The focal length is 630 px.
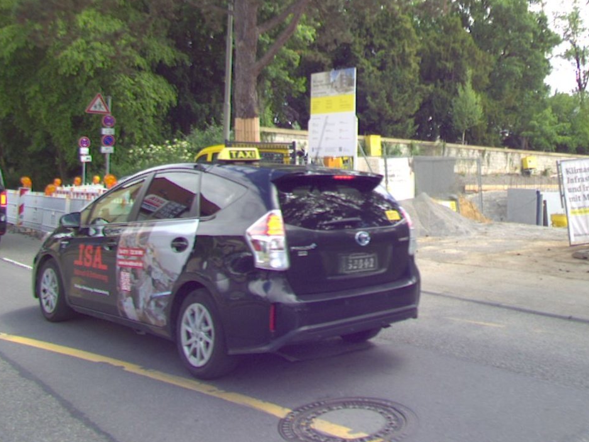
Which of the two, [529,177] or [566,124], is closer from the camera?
[529,177]

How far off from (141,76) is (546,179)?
2785 centimetres

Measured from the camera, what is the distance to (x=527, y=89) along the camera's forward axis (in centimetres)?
5637

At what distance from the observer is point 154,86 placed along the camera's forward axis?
94.8 feet

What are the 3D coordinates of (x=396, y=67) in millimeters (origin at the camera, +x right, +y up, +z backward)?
(6489, 9478, -38956)

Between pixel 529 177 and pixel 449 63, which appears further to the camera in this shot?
pixel 449 63

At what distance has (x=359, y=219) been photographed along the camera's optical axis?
428 cm

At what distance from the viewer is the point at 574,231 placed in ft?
49.0

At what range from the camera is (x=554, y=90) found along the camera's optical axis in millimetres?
50402

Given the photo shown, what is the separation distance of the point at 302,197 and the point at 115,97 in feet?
84.2

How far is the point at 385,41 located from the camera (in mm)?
39841

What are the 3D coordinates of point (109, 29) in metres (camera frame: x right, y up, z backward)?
(-7.64, 7.90, -27.67)

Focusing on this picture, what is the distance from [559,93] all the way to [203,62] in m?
33.3

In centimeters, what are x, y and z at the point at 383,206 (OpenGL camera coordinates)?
(77, 12, -539)

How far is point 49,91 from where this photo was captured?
1121 inches

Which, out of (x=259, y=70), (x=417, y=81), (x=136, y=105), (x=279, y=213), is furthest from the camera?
(x=417, y=81)

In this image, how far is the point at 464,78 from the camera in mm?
44271

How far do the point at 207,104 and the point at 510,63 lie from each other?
2860 centimetres

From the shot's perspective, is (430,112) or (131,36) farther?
(430,112)

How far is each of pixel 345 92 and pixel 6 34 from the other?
16.4 meters

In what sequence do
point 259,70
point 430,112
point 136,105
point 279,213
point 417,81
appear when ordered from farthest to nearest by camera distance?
point 430,112
point 417,81
point 136,105
point 259,70
point 279,213

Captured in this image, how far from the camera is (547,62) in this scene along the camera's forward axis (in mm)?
52043

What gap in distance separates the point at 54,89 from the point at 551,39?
45.7 meters
